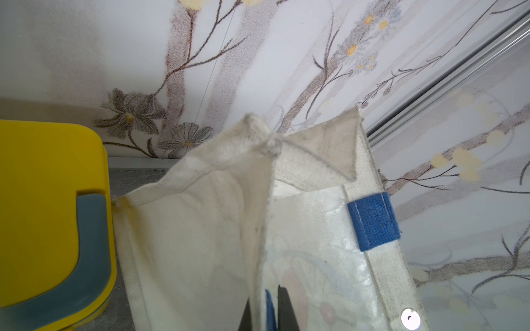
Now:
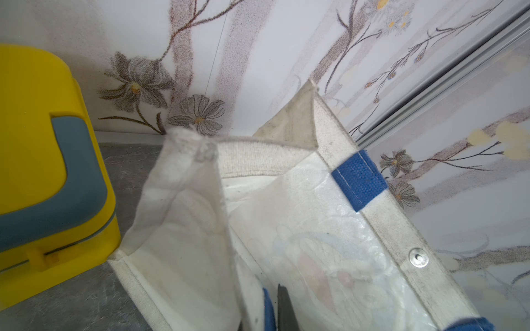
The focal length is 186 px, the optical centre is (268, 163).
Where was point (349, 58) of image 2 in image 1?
[325, 92]
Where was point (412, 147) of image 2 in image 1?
[386, 167]
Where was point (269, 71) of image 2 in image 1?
[255, 102]
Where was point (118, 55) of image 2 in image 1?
[115, 90]
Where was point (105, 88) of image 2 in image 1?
[100, 118]
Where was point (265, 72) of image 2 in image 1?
[251, 103]
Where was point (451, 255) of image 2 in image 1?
[422, 267]
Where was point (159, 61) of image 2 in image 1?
[153, 95]
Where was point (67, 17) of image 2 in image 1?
[72, 62]
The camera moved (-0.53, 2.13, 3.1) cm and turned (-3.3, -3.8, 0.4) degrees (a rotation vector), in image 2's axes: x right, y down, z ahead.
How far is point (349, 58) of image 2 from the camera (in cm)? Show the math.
Match in image 1: (325, 92)
Lens distortion: small, but non-square pixels can throw off triangulation
Depth ≈ 37.8 cm
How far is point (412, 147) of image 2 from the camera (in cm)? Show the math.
Match in image 1: (386, 167)
Lens distortion: small
With the camera's turn undone = (386, 167) rotated by (3.3, 3.8, -0.4) degrees = (404, 155)
Shift in x = 404 − 412 = -8 px, too small to triangulate
Depth ≈ 57.6 cm
